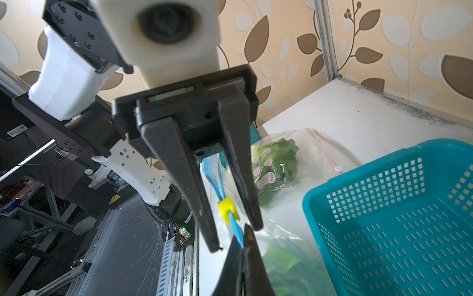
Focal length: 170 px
How far should you strafe to line up with the teal basket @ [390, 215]? I need it in inches. Number only. Use signs: + is right.
11.3
Is the teal basket beyond where the jaws end up after a 4.1 in advance along their pointing direction? (yes/no)
Yes
